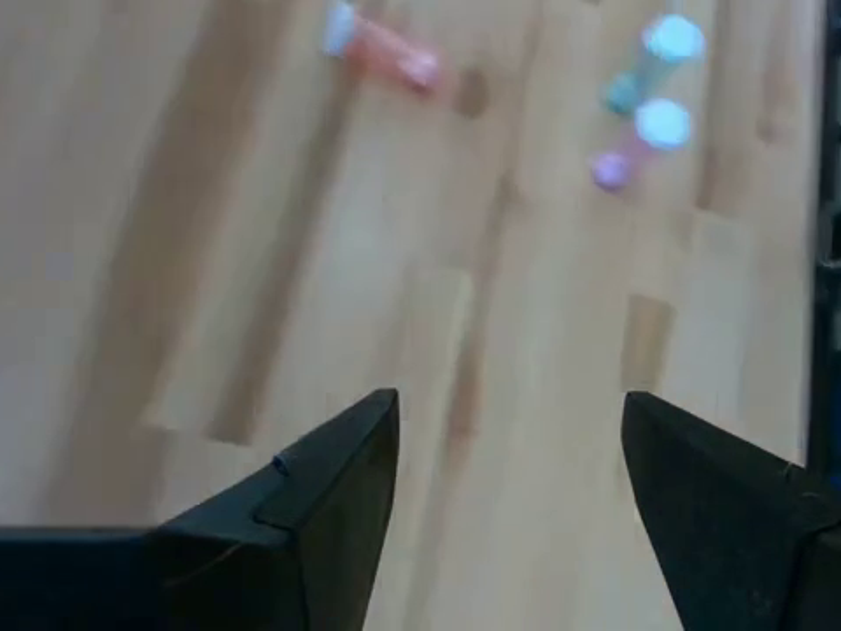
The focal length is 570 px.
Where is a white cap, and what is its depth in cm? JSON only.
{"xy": [663, 120], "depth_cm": 29.2}
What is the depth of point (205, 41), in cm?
29.4
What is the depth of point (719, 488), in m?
0.07
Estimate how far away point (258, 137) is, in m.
0.29
